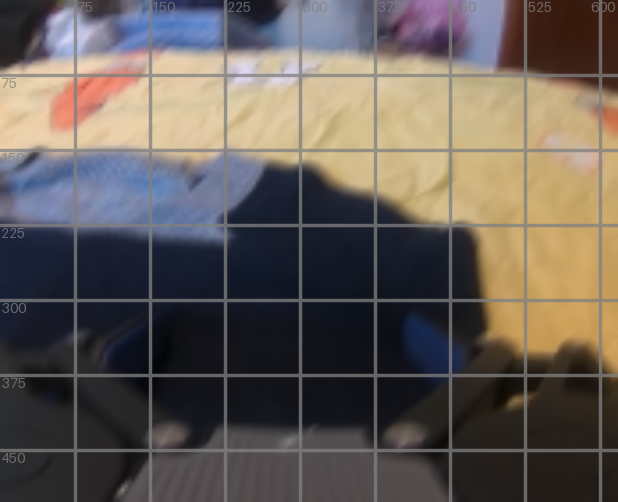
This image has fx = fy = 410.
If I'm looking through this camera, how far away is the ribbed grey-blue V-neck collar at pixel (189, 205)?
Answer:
It's roughly 7.9 inches from the lens.
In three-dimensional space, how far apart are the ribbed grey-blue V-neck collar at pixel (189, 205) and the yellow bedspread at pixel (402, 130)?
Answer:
Looks like 6.6 inches.
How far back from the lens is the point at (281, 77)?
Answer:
Its depth is about 14.6 inches.
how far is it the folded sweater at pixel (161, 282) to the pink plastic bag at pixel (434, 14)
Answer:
The distance is about 70.6 inches.
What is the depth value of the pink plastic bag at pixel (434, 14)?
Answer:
Estimated at 58.6 inches.
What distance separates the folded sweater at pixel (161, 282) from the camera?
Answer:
I'd say 6.1 inches.
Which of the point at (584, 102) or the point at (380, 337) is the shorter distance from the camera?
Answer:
The point at (380, 337) is closer.
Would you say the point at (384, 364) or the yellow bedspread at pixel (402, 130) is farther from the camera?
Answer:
The farther one is the yellow bedspread at pixel (402, 130).
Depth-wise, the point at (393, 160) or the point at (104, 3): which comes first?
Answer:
It looks like the point at (393, 160) is nearer.
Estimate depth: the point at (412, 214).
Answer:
Around 8.4 inches.
